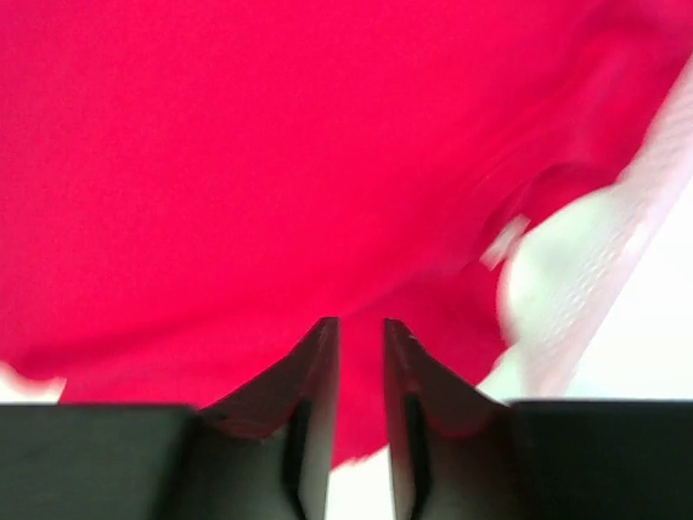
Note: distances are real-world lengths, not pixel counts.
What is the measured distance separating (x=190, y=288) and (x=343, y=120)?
15.0cm

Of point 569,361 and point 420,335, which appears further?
point 420,335

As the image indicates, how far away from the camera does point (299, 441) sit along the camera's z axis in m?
0.063

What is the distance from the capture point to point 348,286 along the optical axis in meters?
0.325

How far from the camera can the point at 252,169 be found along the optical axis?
304mm

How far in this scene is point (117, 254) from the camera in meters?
0.317

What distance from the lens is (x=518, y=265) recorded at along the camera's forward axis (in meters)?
0.327

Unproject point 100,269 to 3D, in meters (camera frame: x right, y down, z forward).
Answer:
(-0.163, 0.006, 0.319)

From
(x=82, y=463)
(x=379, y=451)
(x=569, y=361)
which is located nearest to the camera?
(x=82, y=463)

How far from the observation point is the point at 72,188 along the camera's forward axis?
1.000 feet

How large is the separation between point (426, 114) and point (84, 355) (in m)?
0.281

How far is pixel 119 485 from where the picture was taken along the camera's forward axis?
0.031 metres

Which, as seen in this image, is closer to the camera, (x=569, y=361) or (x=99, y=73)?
(x=569, y=361)

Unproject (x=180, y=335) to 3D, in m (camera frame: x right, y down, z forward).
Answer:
(-0.114, 0.052, 0.333)

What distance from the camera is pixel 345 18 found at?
0.282 meters

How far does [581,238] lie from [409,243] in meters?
0.120

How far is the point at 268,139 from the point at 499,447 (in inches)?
11.33

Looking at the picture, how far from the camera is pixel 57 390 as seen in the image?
340 mm

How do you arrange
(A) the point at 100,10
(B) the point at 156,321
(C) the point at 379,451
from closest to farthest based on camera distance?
(A) the point at 100,10, (B) the point at 156,321, (C) the point at 379,451

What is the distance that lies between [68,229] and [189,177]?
86 millimetres

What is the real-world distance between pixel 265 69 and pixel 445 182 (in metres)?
0.131

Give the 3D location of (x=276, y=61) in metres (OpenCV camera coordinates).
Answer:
(-0.042, -0.119, 0.288)
